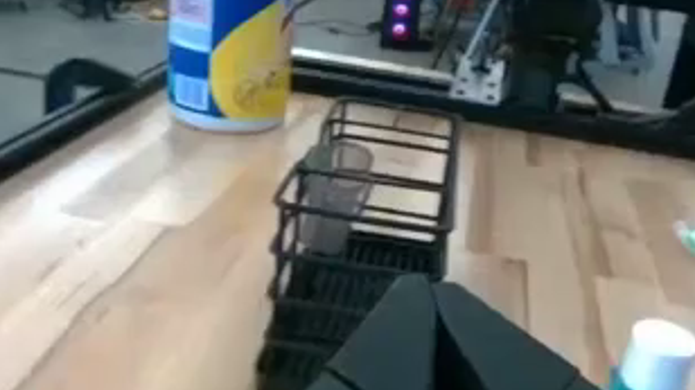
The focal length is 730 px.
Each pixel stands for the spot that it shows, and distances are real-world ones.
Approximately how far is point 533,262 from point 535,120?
0.277 m

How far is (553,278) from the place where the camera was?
472 mm

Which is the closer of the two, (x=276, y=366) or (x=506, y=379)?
(x=506, y=379)

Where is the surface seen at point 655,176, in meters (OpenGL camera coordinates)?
(0.273, 0.016, -0.640)

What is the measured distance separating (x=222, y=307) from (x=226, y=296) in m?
0.010

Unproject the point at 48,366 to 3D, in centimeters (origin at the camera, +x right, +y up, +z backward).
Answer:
(-14.0, -8.0, -34.6)

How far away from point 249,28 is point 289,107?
0.384 ft

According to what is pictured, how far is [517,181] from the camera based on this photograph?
1.952ft

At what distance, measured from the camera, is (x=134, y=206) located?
1.602 ft

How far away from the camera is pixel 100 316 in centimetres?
38.3

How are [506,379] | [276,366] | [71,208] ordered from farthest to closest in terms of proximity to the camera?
[71,208] > [276,366] > [506,379]

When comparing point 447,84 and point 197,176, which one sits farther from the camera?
point 447,84

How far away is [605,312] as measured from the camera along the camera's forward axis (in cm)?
44.4

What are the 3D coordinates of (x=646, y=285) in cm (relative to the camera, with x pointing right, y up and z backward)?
(19.8, -5.9, -47.8)

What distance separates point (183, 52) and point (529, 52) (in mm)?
338

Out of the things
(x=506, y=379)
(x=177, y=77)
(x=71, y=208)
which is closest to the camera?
(x=506, y=379)

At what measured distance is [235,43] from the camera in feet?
1.970

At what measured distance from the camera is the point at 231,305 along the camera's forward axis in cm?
40.7

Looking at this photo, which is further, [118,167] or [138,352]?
[118,167]

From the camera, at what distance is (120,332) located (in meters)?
0.374

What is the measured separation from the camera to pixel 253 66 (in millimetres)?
616

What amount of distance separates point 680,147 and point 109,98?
54.2cm

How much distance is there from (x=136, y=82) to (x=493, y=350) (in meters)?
0.632
